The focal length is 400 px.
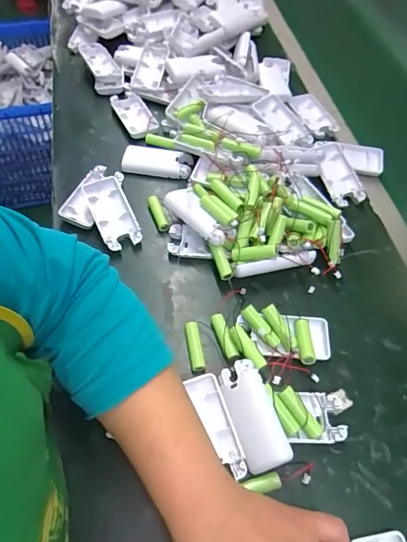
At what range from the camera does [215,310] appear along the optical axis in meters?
0.44

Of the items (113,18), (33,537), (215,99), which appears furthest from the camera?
(113,18)

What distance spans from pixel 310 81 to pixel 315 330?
49.1 cm

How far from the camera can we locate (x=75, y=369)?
31.1cm

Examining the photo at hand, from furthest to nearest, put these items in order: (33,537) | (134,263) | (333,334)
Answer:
(134,263) → (333,334) → (33,537)

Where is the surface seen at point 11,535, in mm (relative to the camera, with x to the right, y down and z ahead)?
(-108, 149, 227)

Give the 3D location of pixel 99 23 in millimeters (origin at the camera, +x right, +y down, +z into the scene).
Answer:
(-177, -420, 684)

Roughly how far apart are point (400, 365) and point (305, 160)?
257 millimetres

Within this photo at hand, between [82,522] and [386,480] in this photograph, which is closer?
[82,522]

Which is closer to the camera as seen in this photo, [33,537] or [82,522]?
[33,537]

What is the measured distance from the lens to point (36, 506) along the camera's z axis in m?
0.25

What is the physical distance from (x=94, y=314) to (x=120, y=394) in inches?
2.55

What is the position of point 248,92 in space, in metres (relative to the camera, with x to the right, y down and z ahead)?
(0.067, -0.266, 0.599)

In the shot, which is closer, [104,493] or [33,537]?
[33,537]

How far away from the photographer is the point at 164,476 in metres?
0.28

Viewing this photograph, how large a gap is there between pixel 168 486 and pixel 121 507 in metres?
0.09

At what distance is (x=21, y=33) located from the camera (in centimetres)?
142.3

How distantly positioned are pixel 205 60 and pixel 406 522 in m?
0.64

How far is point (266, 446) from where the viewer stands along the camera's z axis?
0.35 m

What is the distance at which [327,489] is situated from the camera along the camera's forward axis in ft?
1.16

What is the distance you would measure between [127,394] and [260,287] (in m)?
0.21

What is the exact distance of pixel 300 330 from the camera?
0.42 meters

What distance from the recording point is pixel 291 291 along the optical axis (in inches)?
18.23
